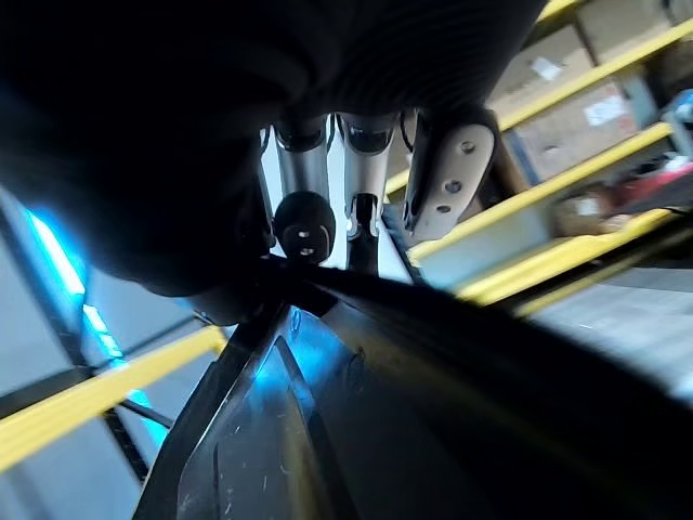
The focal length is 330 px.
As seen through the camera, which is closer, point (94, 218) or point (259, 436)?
point (94, 218)

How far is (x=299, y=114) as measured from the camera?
6.2 centimetres

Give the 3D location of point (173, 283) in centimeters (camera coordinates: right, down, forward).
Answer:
(-4.0, 0.3, 8.1)

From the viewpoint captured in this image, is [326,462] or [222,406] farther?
[222,406]

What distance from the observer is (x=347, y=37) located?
47mm

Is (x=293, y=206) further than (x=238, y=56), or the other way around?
(x=293, y=206)

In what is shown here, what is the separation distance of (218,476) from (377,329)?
0.225 feet

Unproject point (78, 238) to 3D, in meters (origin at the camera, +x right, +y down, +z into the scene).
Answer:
(-0.051, -0.007, 0.065)

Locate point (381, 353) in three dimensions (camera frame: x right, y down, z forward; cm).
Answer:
(1.0, 1.8, 7.3)

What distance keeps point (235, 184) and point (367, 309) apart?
41 millimetres

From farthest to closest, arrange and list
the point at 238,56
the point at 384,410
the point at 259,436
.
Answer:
the point at 259,436
the point at 384,410
the point at 238,56

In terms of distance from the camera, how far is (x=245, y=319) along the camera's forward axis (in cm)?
10.8

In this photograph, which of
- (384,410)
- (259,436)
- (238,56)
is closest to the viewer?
(238,56)

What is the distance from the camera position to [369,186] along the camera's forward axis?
123 millimetres

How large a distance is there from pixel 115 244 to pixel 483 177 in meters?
0.099

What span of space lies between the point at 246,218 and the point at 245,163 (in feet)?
0.063

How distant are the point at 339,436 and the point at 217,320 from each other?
0.054 metres

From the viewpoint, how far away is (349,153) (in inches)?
4.48

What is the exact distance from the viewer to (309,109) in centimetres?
6.2

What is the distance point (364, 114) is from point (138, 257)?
5.7 centimetres

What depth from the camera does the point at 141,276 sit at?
0.253 feet

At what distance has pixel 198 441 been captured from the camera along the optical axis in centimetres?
11.2

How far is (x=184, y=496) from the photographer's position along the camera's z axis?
0.103 meters
